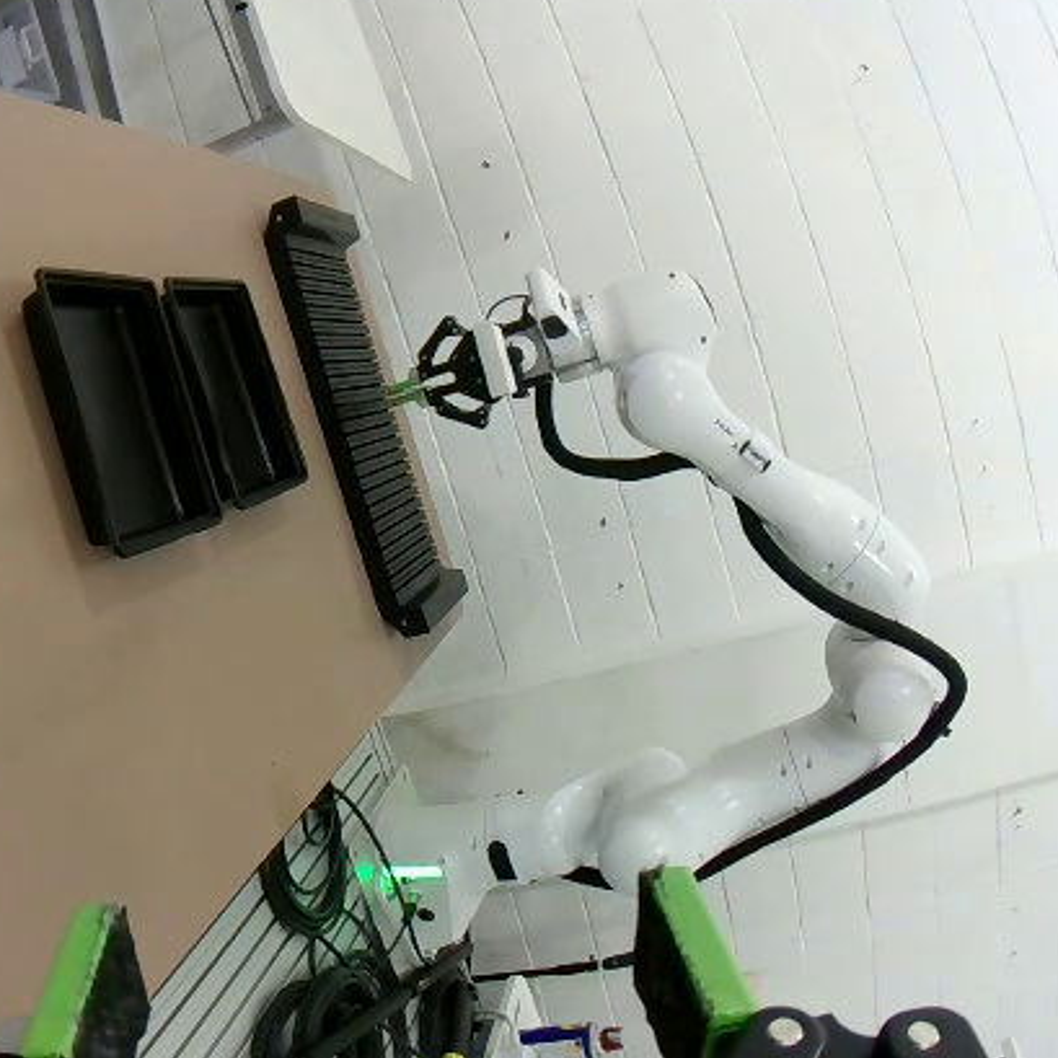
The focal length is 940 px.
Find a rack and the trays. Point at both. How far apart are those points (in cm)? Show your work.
Rack: at (358, 410), depth ≈ 98.7 cm
Trays: at (159, 399), depth ≈ 65.1 cm
Gap in the image plane ≈ 14.0 cm
Depth gap = 98.7 - 65.1 = 33.6 cm
Total distance = sqrt(gap in the image plane^2 + depth gap^2) = sqrt(14.0^2 + 33.6^2) = 36.4 cm
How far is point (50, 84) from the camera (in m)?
2.087
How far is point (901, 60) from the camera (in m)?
1.647
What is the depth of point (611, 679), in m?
2.121
